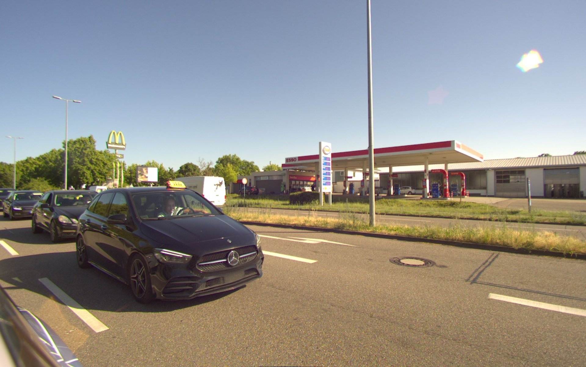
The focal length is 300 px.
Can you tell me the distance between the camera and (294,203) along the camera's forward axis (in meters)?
33.4

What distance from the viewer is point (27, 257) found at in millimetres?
6842

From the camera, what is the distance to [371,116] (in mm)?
9798

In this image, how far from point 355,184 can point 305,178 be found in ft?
38.7

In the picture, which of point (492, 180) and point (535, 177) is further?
point (492, 180)

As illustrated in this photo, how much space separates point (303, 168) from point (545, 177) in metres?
36.1

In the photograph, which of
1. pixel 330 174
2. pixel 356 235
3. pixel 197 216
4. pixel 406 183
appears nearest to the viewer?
pixel 197 216

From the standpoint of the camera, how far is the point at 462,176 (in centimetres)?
4104

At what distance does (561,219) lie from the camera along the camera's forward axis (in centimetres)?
1633

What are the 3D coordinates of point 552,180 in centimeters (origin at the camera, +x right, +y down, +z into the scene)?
(3784, -30, 4368)

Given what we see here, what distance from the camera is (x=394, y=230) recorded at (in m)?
9.09

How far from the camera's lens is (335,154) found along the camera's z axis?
40040mm

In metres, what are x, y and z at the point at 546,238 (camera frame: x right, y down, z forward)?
(5.80, 1.22, 6.84)

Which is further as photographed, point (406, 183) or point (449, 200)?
point (406, 183)

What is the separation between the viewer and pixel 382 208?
2656 cm

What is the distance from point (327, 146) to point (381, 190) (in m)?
30.2

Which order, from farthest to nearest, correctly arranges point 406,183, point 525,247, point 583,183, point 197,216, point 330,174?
point 406,183 → point 583,183 → point 330,174 → point 525,247 → point 197,216

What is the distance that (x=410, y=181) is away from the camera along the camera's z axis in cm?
5658

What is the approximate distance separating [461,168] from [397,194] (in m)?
13.9

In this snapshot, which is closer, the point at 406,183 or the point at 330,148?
the point at 330,148

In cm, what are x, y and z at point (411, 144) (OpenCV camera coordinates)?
(1355, -399, 3341)

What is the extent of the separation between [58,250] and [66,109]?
28.9 m

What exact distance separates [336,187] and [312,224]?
57211 millimetres
